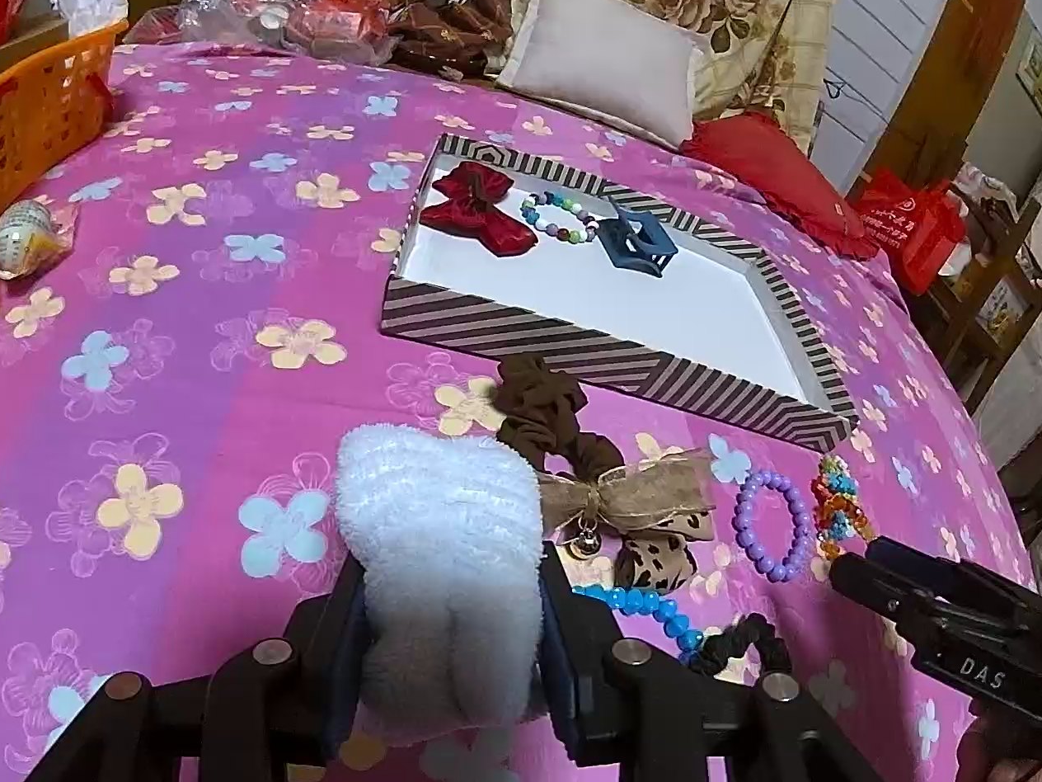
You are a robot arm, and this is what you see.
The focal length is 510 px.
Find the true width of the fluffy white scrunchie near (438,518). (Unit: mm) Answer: It's about 37 mm across.
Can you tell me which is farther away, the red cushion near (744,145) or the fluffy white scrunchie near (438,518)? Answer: That's the red cushion.
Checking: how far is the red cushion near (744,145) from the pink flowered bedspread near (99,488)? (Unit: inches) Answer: About 41 in.
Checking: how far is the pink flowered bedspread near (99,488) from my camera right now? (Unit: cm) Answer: It's about 17 cm away.
